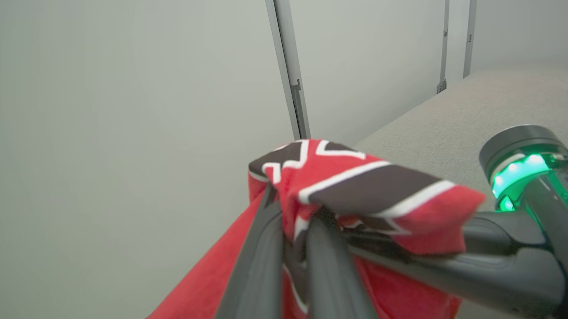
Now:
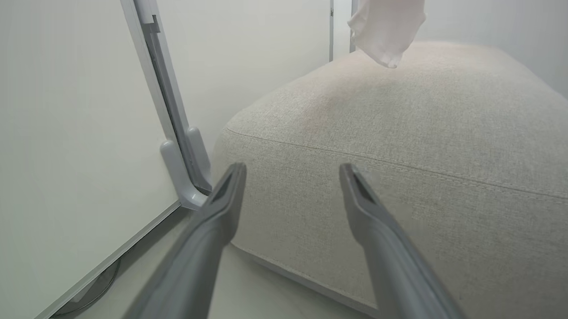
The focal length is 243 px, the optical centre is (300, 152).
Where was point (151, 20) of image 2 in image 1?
[296, 82]
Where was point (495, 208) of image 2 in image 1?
hidden
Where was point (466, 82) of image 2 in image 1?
hidden
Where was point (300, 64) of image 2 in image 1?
[407, 89]
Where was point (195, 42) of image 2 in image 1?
[322, 90]
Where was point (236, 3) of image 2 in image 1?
[354, 54]
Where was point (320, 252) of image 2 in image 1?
hidden
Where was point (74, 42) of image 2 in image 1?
[259, 104]
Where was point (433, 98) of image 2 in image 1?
hidden
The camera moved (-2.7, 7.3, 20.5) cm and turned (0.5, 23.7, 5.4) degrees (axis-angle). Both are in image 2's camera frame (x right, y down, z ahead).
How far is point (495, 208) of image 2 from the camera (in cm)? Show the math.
In image 1: hidden, so can't triangulate
Depth ≈ 21.9 cm
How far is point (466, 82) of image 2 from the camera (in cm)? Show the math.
In image 1: hidden, so can't triangulate
Depth ≈ 38.1 cm
